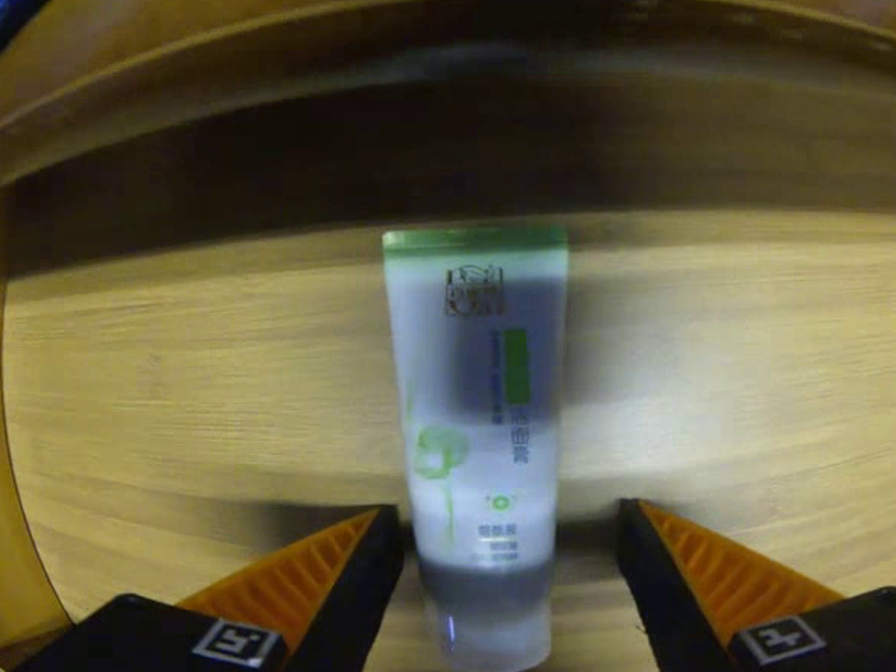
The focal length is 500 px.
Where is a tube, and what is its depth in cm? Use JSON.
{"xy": [478, 391], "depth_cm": 11.3}
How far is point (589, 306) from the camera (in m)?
0.143
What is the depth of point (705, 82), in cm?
14.8
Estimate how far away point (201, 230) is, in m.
0.146
